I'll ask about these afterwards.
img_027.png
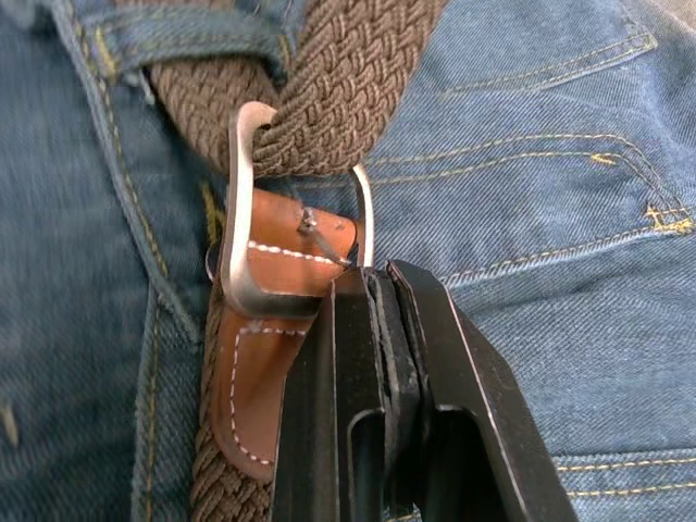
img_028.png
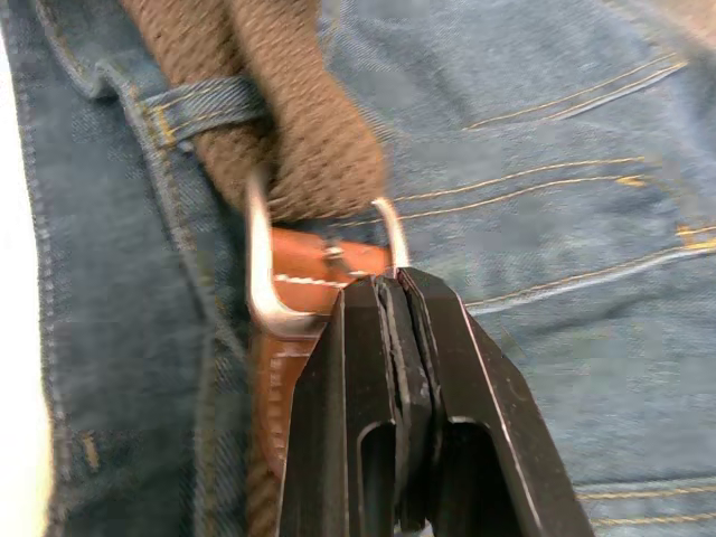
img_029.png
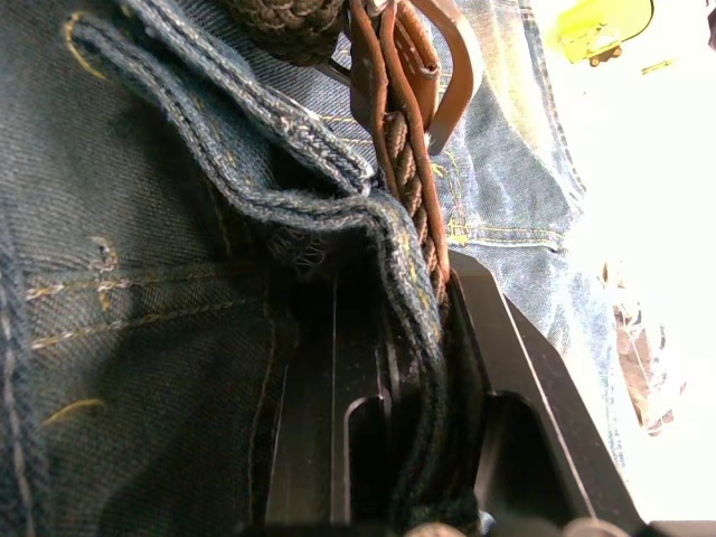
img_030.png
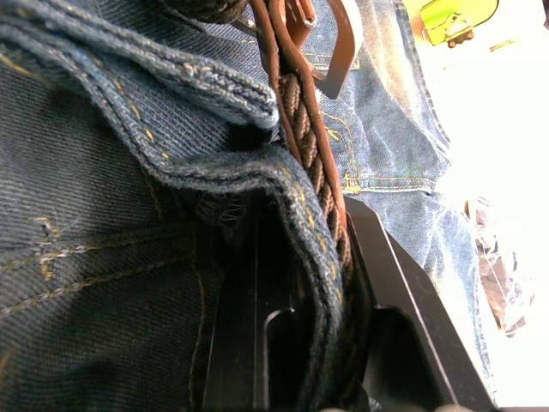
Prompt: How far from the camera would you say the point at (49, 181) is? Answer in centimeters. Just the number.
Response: 7.1

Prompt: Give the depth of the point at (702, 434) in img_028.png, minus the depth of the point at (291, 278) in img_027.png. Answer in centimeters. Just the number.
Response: 2.2

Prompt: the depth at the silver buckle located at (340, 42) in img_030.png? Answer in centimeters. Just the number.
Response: 8.1

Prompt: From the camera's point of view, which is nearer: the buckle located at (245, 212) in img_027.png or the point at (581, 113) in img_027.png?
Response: buckle located at (245, 212) in img_027.png

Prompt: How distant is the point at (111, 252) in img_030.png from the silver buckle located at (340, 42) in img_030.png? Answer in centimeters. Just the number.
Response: 7.3

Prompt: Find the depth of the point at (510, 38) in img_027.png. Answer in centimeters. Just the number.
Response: 16.0

